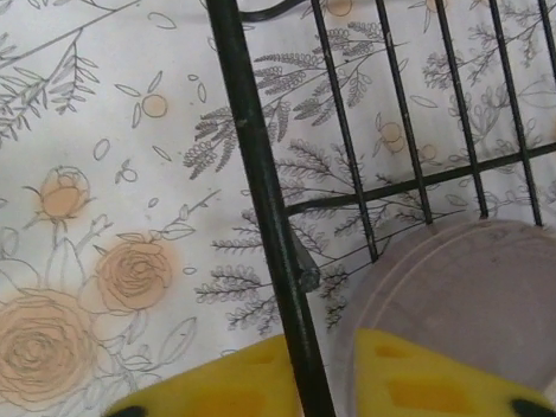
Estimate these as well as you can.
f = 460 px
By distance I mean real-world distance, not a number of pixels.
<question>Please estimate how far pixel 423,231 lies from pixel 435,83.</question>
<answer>The distance is about 7.1 cm.</answer>
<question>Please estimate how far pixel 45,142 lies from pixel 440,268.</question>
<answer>The distance is about 14.7 cm.</answer>
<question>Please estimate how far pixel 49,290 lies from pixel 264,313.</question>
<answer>The distance is about 8.0 cm.</answer>
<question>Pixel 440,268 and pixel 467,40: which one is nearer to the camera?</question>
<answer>Pixel 440,268 is closest.</answer>
